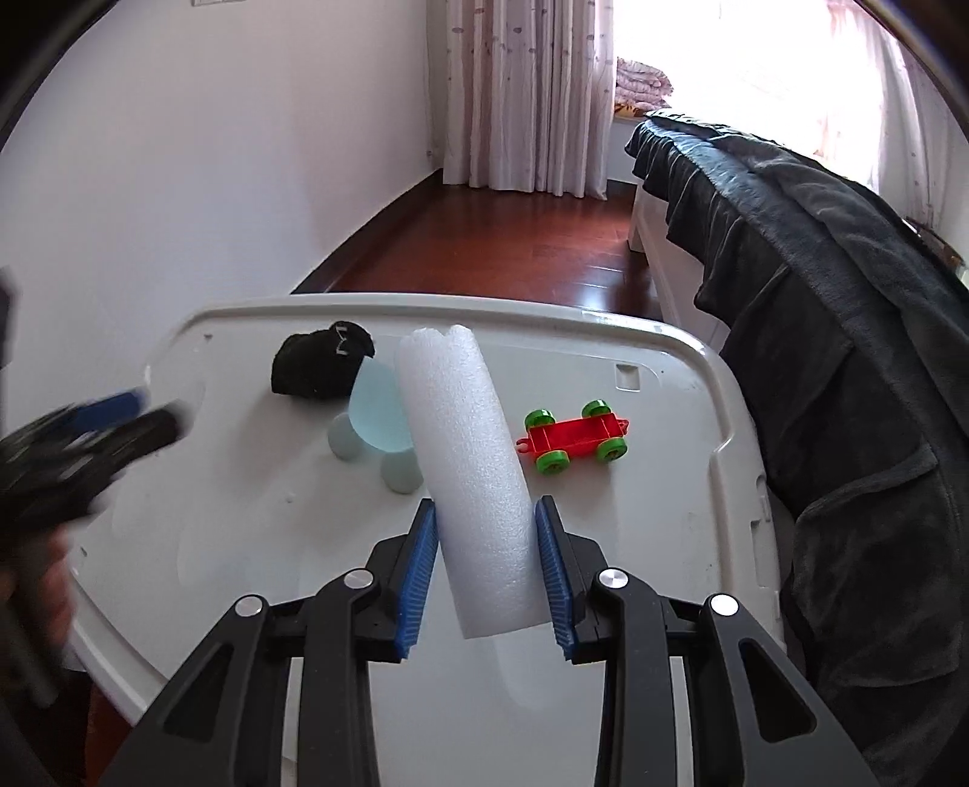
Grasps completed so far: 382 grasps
Of the white foam tube at <470, 461> and the red toy cart at <576, 445>, which lies nearer to the camera?
white foam tube
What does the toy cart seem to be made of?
Hard plastic
From this photo, how wide is the white foam tube at <470, 461> (centimeters)? Number only.
3.3
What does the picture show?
A black gripper with blue pads holds a white foam piece over a pale table with a red and green toy cart, a black cloth-like item and a light blue object, in a room with a bed and curtains.
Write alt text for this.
A two-jawed gripper holding a white foam roll above a pale table in a bedroom.
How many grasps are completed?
382 grasps have been completed so far.
